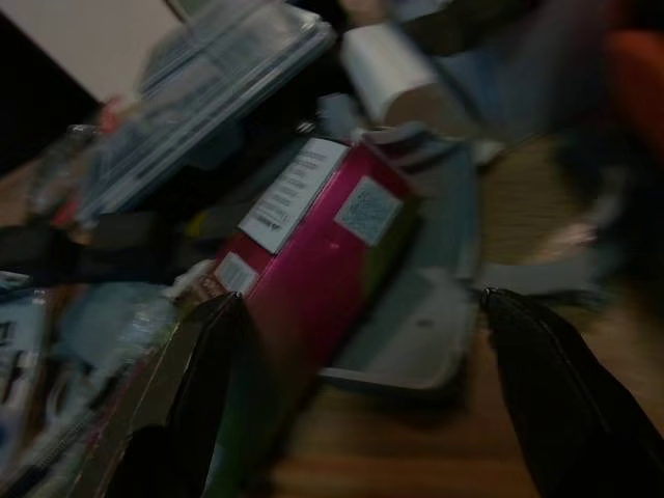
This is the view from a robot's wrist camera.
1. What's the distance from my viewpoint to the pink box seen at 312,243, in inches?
4.4 in
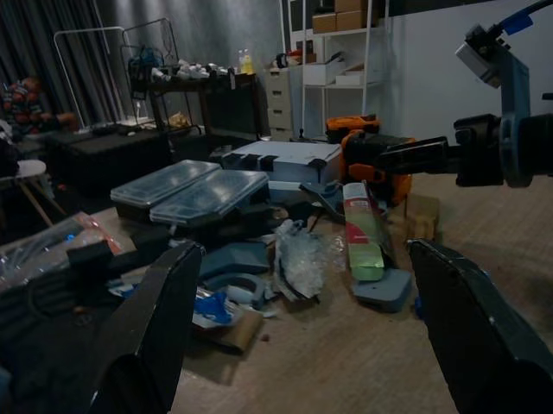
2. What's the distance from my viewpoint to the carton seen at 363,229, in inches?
14.1 in
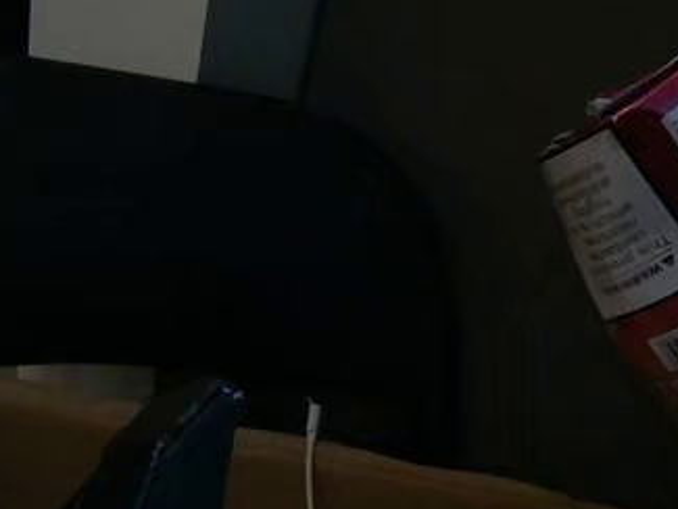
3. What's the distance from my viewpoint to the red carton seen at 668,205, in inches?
7.6 in
